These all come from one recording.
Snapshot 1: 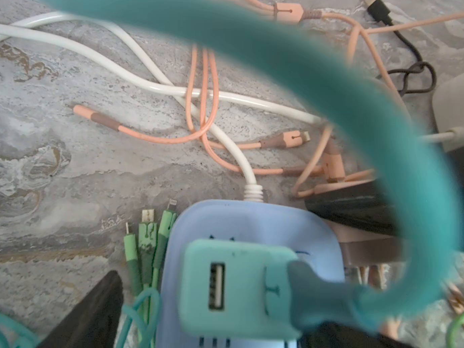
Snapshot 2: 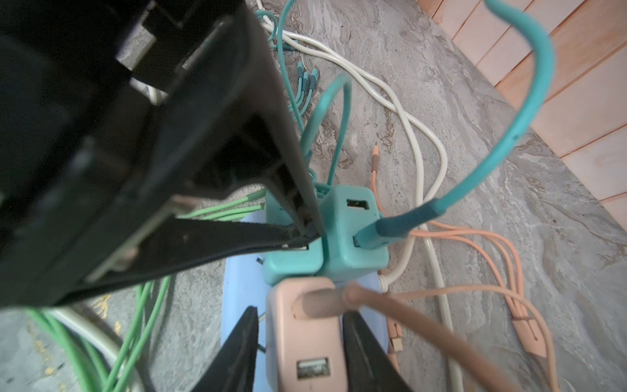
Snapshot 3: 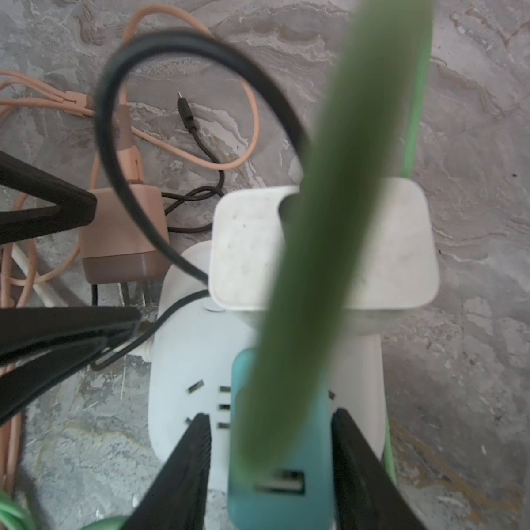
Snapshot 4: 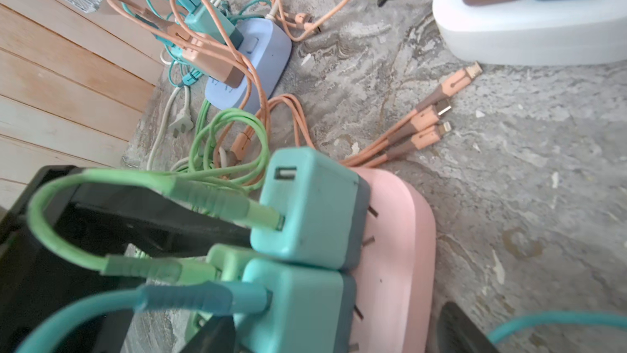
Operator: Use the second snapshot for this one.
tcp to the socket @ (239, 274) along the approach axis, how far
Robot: roughly 3.3 centimeters
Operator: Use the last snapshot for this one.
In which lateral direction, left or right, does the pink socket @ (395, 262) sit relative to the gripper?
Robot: right
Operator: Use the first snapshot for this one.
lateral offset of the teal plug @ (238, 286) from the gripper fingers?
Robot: right: 1.0 centimeters
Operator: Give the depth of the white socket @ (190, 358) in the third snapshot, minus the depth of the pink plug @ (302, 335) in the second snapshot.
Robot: 4.7 centimeters
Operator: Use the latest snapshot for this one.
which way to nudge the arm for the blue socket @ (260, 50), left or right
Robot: left
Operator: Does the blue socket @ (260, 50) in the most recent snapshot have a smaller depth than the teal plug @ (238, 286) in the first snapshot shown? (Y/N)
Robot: N
